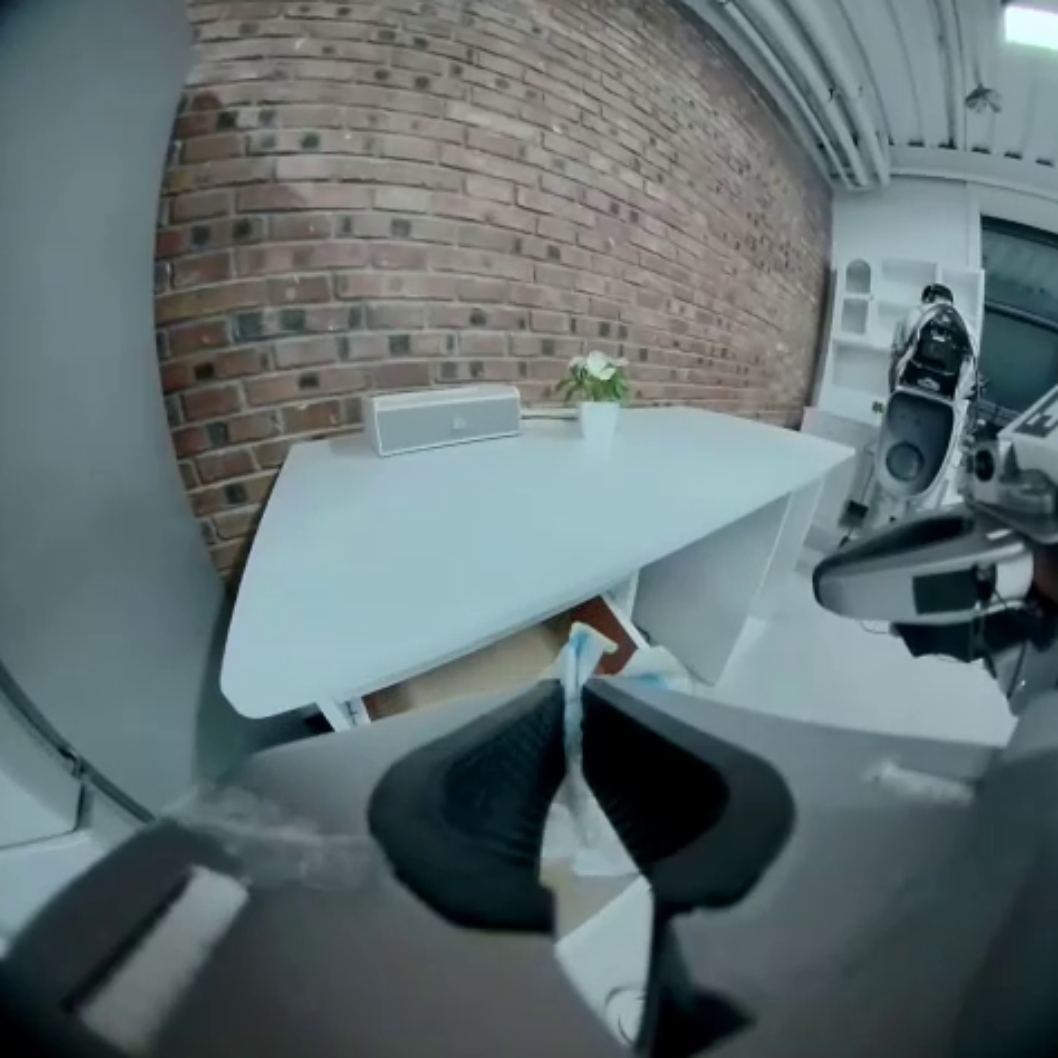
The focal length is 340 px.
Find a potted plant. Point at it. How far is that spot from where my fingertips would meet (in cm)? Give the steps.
Where the fingertips would meet: pixel (582, 661), depth ~ 11.0 cm
Potted plant: pixel (599, 382), depth ~ 52.3 cm
Ahead = object depth - fingertip depth = 52.3 - 11.0 = 41.3 cm
Right of the fingertips ~ 5.6 cm
Down from the fingertips ~ -25.4 cm
Straight-line distance = sqrt(ahead**2 + right**2 + down**2) = sqrt(41.3**2 + 5.6**2 + (-25.4)**2) = 48.8 cm
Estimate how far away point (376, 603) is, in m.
0.190
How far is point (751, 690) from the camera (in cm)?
90.6
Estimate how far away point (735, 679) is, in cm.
95.1
